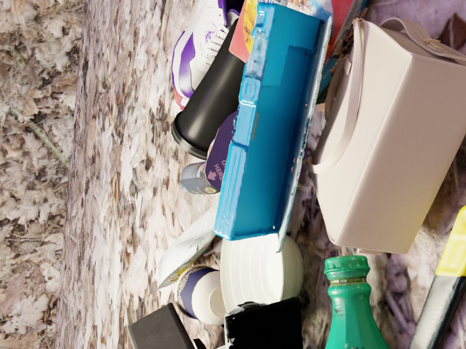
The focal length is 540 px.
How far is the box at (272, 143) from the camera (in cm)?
55.5
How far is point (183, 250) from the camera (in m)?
0.859
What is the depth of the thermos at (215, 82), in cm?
80.1
